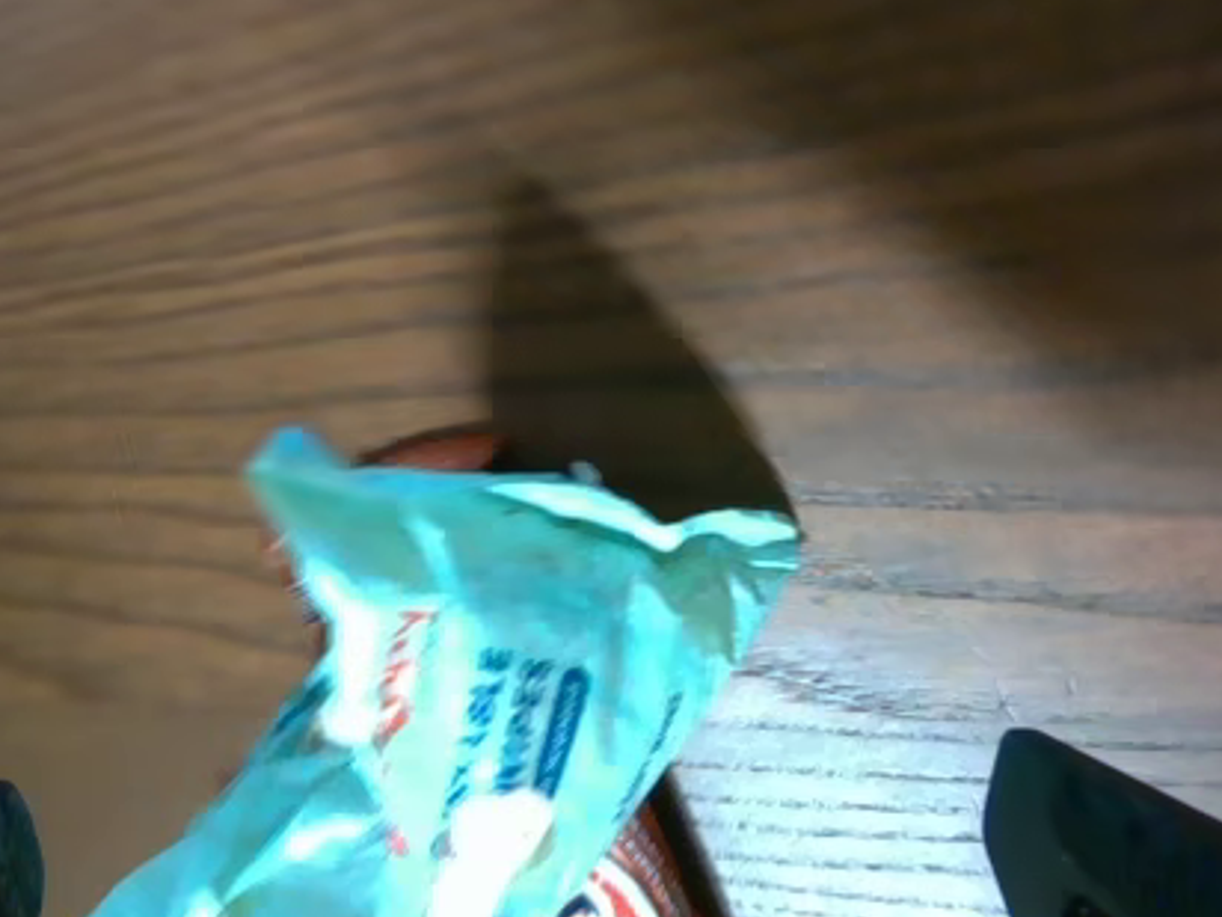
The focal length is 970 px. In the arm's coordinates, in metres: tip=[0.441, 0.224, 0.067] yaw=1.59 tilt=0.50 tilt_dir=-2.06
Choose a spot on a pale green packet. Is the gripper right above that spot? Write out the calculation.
Pale green packet: at (541, 615)
Going straight down, the gripper lands at: (607, 701)
Offset right in the image ≈ -0.009 m
Offset up in the image ≈ 0.011 m
Image right, in the arm's axes = (cos(yaw), sin(yaw)) = (cos(1.59), sin(1.59)) = (-0.019, 1.000)
Image up, in the arm's axes = (-sin(yaw), cos(yaw)) = (-1.000, -0.019)
Move = offset right · image right + offset up · image up = -0.009 · (-0.019, 1.000) + 0.011 · (-1.000, -0.019) = (-0.011, -0.009) m
Goal = tip + move = (0.441, 0.224) + (-0.011, -0.009) = (0.430, 0.215) m
Distance to move = √((-0.011)² + (-0.009)²) = 0.014 m
Lined up (within 0.02 m)? 0.014 < 0.02, so yes
